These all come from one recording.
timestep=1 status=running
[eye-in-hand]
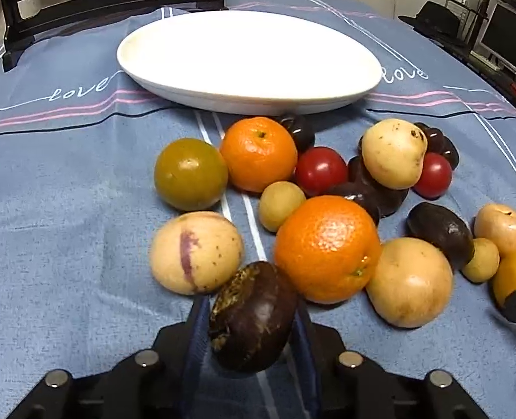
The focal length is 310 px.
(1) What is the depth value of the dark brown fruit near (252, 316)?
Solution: Around 98 mm.
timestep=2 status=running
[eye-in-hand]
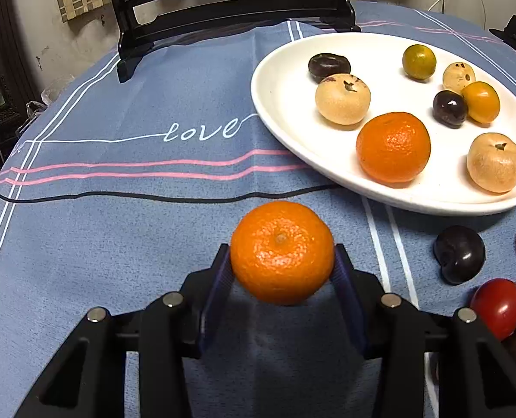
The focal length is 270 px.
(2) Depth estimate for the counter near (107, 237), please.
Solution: About 143 mm.
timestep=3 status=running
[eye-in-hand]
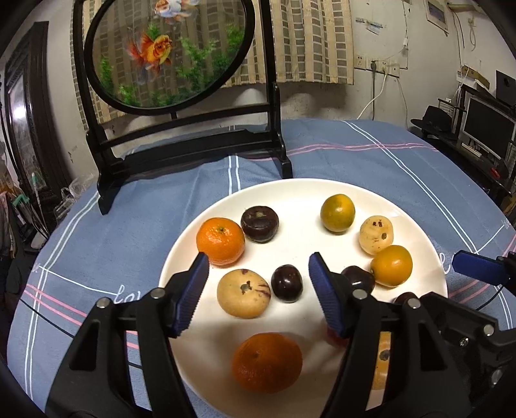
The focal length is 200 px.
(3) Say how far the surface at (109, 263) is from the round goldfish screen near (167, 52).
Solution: 320 mm
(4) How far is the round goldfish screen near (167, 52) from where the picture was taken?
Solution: That's 218 mm.
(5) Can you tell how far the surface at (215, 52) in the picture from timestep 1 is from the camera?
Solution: Maybe 295 mm.
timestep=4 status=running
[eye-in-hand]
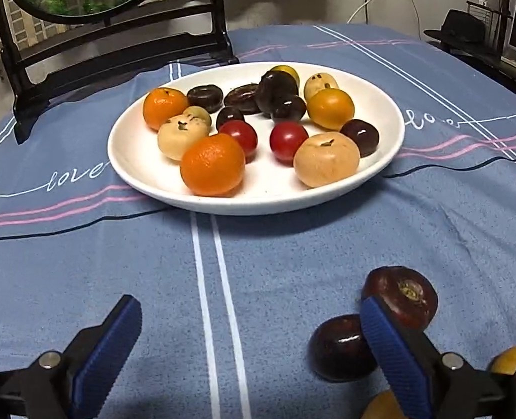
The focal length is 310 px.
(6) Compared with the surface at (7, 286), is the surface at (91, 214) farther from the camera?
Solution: yes
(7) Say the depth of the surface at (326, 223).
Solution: Roughly 194 mm from the viewpoint.
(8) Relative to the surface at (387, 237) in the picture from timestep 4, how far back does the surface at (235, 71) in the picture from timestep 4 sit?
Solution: Roughly 158 mm farther from the camera.
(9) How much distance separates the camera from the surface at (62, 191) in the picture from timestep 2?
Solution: It's roughly 167 mm from the lens.
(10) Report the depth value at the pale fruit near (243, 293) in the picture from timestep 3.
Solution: About 129 mm from the camera.
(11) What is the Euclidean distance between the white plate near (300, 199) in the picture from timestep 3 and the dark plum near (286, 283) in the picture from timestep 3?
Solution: Straight line: 118 mm.
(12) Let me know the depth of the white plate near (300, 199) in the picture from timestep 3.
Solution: 234 mm, roughly.
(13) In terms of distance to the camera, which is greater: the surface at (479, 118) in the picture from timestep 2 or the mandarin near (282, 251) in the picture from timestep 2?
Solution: The farther one is the surface at (479, 118) in the picture from timestep 2.
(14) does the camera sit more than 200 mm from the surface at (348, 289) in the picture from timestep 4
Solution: no
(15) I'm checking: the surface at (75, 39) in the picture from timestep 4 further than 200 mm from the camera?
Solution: yes
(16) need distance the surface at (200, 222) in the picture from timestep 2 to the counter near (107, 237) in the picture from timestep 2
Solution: Approximately 62 mm.
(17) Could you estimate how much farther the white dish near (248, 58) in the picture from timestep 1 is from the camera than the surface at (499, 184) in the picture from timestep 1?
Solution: Approximately 81 mm.
